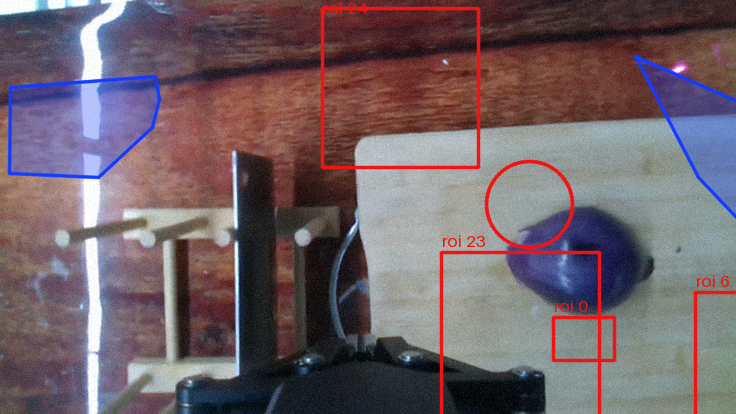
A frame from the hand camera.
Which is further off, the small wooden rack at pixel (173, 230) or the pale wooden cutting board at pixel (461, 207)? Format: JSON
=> {"value": "pale wooden cutting board"}
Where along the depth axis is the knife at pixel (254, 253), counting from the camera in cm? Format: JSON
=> {"value_cm": 32.0}
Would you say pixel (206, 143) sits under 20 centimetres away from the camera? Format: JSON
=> {"value": false}
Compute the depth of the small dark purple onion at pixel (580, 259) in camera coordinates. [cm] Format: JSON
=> {"value_cm": 34.1}
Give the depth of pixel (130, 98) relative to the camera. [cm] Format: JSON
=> {"value_cm": 38.8}
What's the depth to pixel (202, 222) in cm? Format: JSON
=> {"value_cm": 36.8}
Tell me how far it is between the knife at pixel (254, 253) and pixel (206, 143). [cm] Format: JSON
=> {"value_cm": 11.4}
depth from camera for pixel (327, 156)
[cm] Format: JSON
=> {"value_cm": 38.7}
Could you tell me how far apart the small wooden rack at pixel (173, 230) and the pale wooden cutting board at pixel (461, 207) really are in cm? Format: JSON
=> {"value_cm": 19.2}
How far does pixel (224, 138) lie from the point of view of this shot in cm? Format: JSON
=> {"value_cm": 38.8}
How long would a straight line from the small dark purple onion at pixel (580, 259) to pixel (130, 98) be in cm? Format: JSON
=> {"value_cm": 33.9}
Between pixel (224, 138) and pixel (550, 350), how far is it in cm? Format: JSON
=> {"value_cm": 28.2}
